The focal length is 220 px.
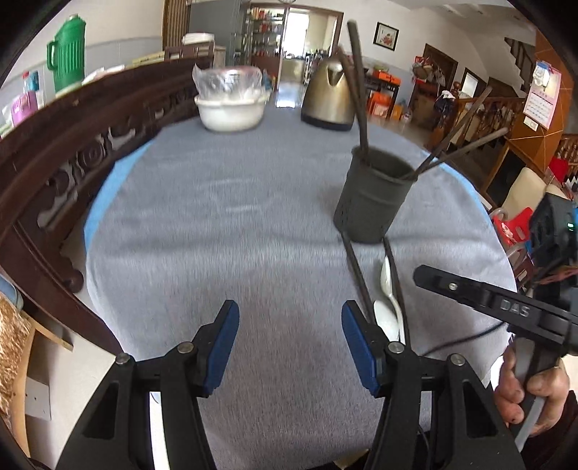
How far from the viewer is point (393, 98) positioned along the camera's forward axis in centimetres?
300.6

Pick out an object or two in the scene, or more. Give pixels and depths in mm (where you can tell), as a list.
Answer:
- bronze kettle (331,96): 467 mm
- grey tablecloth (231,224): 263 mm
- white bowl (231,112): 406 mm
- dark grey utensil cup (372,195): 213 mm
- green thermos (67,56)
- dark carved wooden sideboard (72,145)

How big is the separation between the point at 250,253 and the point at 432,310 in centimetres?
22.5

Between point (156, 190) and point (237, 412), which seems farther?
point (156, 190)

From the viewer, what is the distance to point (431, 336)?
0.195 m

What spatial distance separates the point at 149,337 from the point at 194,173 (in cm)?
26.6

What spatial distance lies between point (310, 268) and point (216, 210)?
0.144 metres

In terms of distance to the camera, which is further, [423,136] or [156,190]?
[423,136]

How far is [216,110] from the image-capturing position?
400mm

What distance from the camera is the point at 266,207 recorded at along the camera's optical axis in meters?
0.290

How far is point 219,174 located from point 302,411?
0.338 meters

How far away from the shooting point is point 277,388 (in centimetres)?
15.5

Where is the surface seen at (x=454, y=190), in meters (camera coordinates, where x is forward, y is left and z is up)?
(0.423, -0.414, 0.144)

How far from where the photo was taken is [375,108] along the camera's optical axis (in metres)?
3.193

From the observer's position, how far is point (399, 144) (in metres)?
0.571

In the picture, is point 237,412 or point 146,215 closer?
point 237,412

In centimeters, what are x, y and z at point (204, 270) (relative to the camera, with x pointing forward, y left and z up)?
(21.7, 8.6, -2.3)

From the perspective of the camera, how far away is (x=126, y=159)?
0.346 m
